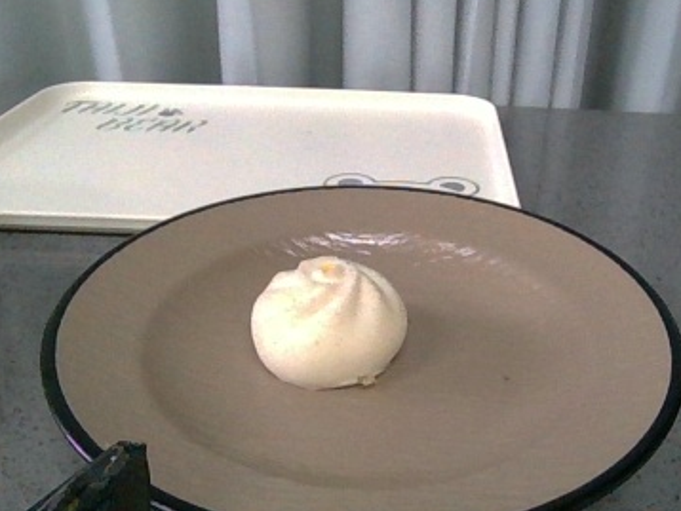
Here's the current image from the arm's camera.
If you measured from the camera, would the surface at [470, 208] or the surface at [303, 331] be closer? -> the surface at [303, 331]
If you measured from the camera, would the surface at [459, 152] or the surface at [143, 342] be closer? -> the surface at [143, 342]
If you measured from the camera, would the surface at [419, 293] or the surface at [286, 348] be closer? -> the surface at [286, 348]
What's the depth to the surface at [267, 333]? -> 27.2 cm
